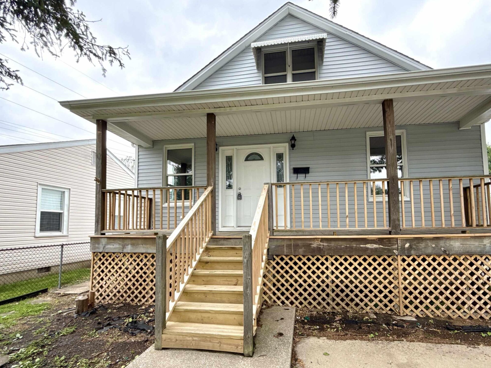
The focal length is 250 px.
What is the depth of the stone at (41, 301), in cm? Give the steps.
Opposite edges: (30, 302), (50, 299)
Actual span ≈ 41.7 cm
Span in the image = √((50 - 30)² + (302 - 299)²) = 20 px
Depth = focal length × actual span / span in the image = 250 × 41.7 / 20 = 521.2 cm
